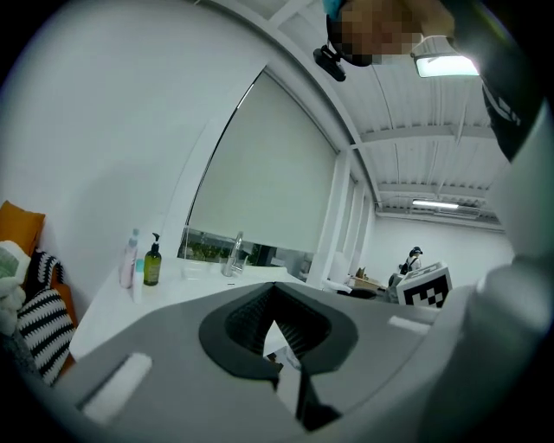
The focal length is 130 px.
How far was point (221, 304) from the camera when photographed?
6.8 cm

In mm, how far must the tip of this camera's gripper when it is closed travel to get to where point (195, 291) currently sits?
521

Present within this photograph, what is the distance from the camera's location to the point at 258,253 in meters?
1.25

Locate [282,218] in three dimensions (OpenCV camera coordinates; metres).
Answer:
(0.083, -0.011, 1.187)

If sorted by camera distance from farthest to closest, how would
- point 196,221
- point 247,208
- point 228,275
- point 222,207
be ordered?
point 247,208 > point 222,207 > point 196,221 > point 228,275

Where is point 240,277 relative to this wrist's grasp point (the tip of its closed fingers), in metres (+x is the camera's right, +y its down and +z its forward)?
(-0.195, 0.272, 0.578)

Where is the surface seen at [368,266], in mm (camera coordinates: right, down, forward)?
(3158, 1579, 3656)

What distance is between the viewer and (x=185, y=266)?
0.53 meters

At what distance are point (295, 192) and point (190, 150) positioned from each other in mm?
979

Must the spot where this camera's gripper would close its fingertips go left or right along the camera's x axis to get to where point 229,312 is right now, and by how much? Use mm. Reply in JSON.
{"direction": "left", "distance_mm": 32}

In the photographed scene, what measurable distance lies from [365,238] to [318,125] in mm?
3060

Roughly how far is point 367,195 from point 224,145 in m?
3.68

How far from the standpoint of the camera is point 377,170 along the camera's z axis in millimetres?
2383

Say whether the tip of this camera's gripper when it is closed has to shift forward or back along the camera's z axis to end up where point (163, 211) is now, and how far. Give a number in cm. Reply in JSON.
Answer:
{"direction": "forward", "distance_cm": 36.5}

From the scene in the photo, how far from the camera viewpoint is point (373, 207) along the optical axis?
3.54 metres

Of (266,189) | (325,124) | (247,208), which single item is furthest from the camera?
(325,124)

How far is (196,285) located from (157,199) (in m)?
0.41

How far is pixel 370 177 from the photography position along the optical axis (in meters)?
2.43

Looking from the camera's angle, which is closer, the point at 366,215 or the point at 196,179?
the point at 196,179

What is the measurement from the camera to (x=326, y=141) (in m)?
1.65

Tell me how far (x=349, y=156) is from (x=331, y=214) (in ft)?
3.42

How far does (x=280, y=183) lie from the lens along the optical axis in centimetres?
112.6

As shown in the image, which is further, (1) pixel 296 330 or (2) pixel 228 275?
(2) pixel 228 275

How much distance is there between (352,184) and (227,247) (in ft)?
9.14

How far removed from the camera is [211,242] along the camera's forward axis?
0.86m

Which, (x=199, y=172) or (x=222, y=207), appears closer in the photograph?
(x=199, y=172)

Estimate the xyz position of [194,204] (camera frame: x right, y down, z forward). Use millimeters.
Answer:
(-470, -90, 706)
